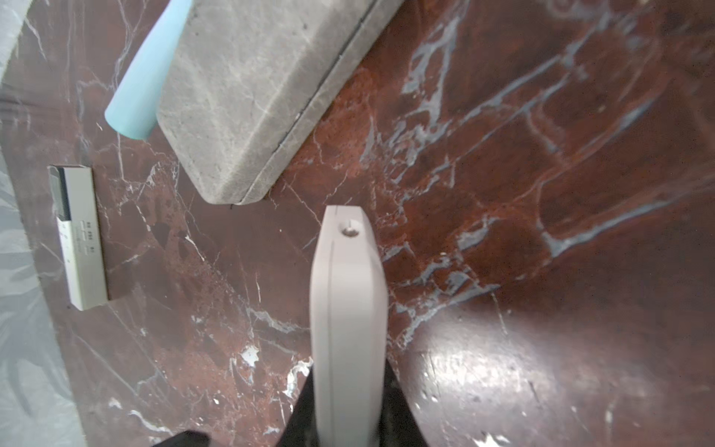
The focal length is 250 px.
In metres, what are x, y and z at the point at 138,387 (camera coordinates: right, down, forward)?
(-0.259, 0.188, 0.310)

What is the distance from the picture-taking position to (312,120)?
0.404ft

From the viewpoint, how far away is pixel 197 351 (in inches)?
8.90

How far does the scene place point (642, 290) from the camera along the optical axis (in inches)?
3.25

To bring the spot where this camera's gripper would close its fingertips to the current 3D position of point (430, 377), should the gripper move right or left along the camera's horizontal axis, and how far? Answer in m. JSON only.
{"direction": "right", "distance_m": 0.042}

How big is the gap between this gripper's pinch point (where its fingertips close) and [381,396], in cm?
3.7

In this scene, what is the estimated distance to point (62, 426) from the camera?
50.9 centimetres

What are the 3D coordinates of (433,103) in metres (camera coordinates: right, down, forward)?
(0.035, -0.047, 0.104)

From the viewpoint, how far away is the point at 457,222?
107 millimetres

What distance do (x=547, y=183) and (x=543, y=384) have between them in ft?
0.245

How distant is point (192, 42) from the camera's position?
0.116 metres

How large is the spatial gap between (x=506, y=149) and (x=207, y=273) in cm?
20.9

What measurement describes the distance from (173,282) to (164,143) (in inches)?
4.47

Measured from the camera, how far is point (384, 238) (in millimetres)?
124

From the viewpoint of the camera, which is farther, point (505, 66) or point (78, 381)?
point (78, 381)

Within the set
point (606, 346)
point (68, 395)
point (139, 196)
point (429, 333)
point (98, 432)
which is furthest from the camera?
point (68, 395)

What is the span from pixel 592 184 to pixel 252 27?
0.442 ft

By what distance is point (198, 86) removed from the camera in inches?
4.68

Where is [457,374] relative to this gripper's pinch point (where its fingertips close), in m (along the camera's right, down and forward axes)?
(0.052, 0.015, 0.022)

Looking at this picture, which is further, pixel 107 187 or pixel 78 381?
pixel 78 381

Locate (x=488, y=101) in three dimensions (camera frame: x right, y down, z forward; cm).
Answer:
(5.3, -4.4, 9.5)

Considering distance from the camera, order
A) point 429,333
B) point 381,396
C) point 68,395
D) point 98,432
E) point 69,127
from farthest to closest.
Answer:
point 68,395 > point 98,432 > point 69,127 > point 429,333 > point 381,396

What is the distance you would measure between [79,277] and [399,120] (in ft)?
1.250

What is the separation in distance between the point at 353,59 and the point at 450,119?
0.048m

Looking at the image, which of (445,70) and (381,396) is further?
(445,70)

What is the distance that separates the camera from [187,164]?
0.133m

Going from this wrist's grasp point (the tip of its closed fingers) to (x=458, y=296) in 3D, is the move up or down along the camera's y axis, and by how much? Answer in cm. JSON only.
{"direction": "up", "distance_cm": 2.1}
